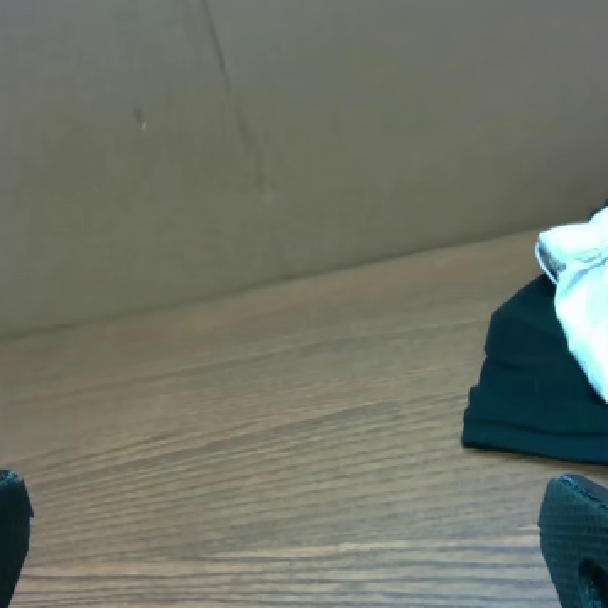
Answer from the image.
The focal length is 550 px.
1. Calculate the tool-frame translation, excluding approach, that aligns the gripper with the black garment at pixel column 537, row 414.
0.155m to the right, 0.132m down.
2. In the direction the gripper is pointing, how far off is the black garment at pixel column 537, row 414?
0.207m.
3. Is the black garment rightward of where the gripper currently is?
Yes.
